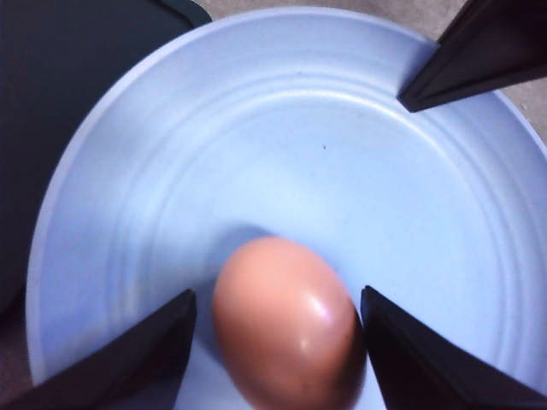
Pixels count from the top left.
viewer distance to the spot at (x=366, y=317) (metres):
0.118
range the spot at (x=432, y=167) to the spot at (x=161, y=135) (metres):
0.123
foreground pick, the spot at (x=16, y=238) vs the spot at (x=85, y=126):
spot at (x=85, y=126)
deeper object, the spot at (x=81, y=358) vs the spot at (x=132, y=208):
spot at (x=132, y=208)
the spot at (x=432, y=167) or the spot at (x=161, y=135) farther away:
spot at (x=432, y=167)
real distance the spot at (x=85, y=126) to the spot at (x=366, y=317) (metres):
0.111
